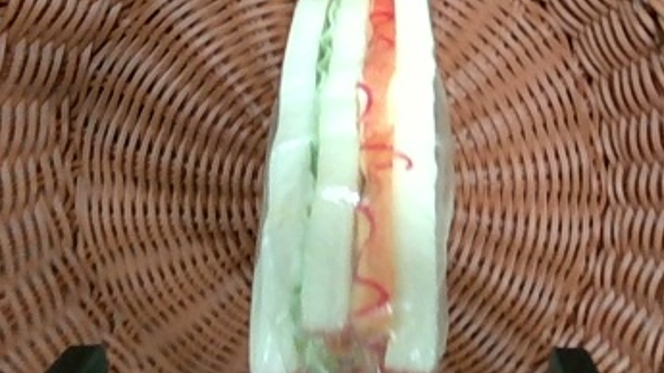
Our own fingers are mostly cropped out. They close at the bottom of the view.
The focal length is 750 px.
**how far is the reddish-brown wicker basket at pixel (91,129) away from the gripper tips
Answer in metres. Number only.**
0.18

